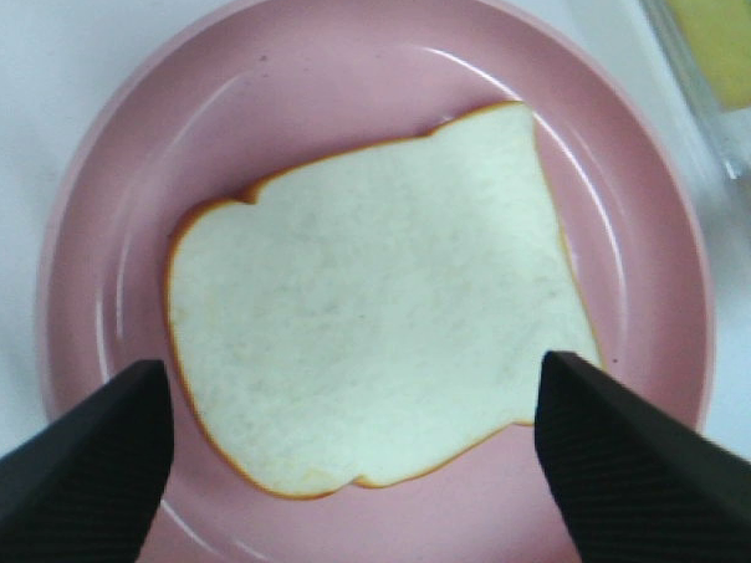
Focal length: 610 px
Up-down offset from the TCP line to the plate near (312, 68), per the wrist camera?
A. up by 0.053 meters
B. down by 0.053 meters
A
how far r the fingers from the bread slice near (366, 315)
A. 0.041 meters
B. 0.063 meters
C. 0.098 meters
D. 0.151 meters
B
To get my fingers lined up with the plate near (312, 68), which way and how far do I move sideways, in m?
left by 0.011 meters
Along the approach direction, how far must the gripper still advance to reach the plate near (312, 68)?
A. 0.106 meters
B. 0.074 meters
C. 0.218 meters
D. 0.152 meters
A
